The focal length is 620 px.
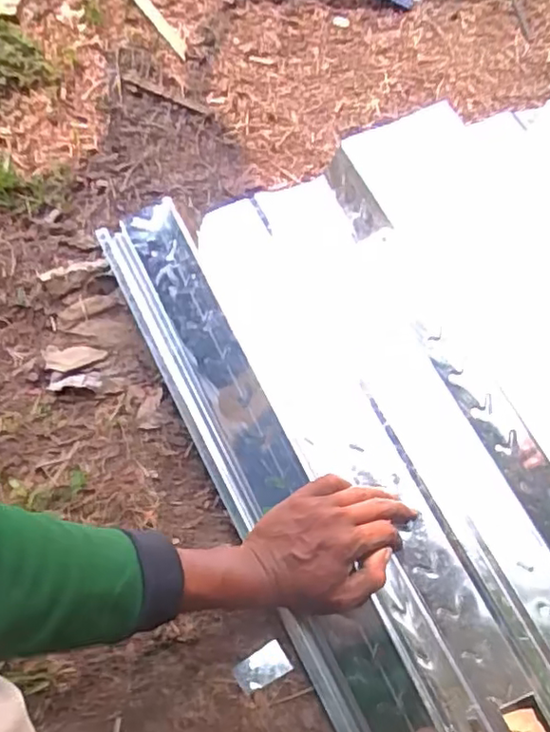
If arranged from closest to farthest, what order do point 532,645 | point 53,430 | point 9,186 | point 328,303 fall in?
point 532,645
point 53,430
point 328,303
point 9,186

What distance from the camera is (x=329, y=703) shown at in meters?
0.501

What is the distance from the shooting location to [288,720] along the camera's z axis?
19.70 inches

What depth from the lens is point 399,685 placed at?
48.5 cm

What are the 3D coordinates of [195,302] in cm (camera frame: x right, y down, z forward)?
(-7.4, -5.7, 64.4)

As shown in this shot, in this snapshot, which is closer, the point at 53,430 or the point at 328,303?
the point at 53,430

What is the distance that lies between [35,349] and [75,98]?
35.8 centimetres

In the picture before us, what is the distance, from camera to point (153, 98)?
34.39 inches

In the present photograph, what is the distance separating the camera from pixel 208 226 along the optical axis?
0.745 m

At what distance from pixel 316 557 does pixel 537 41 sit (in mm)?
808

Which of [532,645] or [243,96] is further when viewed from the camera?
[243,96]

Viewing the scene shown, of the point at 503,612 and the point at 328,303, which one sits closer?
the point at 503,612

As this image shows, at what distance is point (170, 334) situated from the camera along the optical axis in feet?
2.127

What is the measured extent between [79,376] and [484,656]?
0.491 m

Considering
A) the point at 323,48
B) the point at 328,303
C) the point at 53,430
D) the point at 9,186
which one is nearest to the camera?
the point at 53,430

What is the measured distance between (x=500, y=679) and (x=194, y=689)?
0.274 meters

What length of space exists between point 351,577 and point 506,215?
0.461 meters

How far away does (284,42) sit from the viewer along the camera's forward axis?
92.1 centimetres

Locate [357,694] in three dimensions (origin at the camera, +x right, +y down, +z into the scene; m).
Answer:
(0.071, 0.288, 0.497)

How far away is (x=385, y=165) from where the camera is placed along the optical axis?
73.5 cm

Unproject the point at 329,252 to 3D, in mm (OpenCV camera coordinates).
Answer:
(66, -123, 730)

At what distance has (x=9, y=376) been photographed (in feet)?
2.287

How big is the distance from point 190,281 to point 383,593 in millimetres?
357
